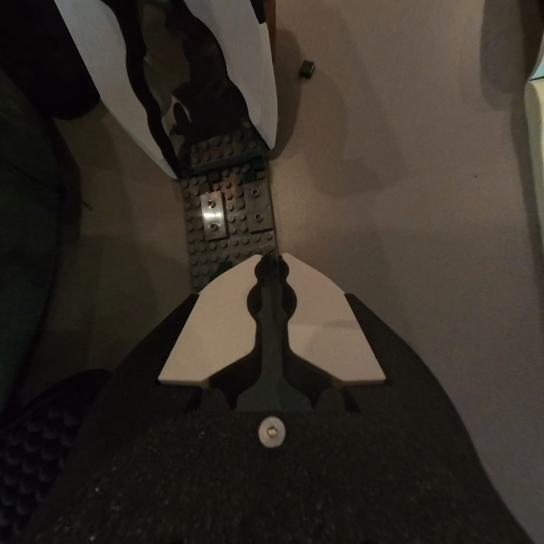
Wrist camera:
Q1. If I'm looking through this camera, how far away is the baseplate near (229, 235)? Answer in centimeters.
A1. approximately 15.8 cm

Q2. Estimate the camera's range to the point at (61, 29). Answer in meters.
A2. approximately 0.110 m

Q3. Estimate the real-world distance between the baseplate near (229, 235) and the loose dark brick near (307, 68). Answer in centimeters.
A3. approximately 12.0 cm

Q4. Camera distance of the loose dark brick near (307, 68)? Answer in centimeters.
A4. approximately 14.8 cm

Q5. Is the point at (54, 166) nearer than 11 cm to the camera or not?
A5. no

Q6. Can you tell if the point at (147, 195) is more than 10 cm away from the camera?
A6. yes

